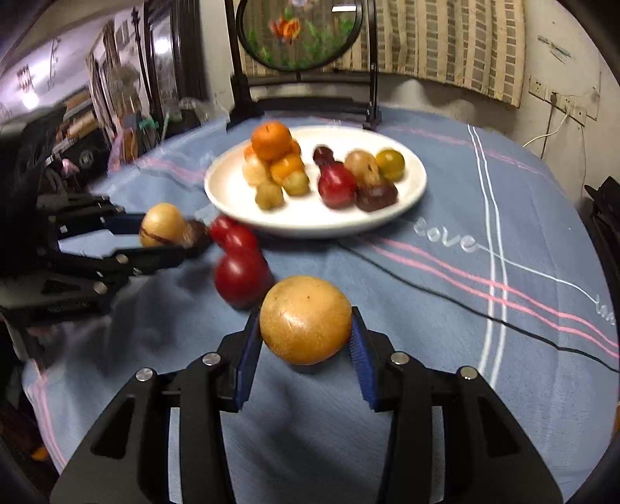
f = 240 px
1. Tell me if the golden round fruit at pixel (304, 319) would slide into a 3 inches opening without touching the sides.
yep
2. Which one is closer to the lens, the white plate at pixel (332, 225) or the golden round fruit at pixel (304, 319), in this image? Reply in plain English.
The white plate at pixel (332, 225) and the golden round fruit at pixel (304, 319) differ in depth, and the closer of them is the golden round fruit.
